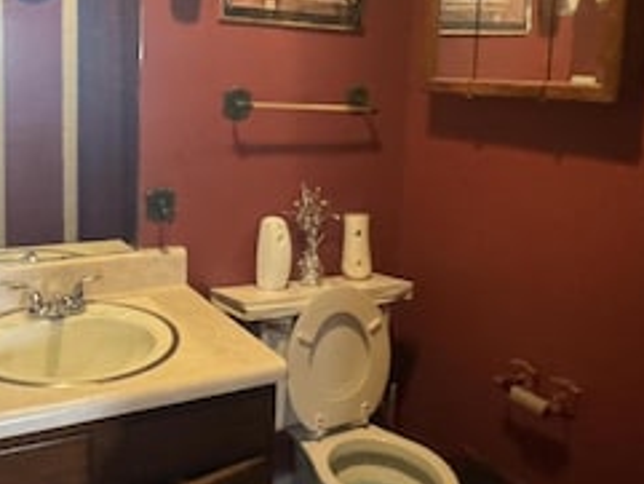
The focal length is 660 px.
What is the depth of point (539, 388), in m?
1.83
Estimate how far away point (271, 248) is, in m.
1.98
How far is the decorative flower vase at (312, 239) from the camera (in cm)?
210.0
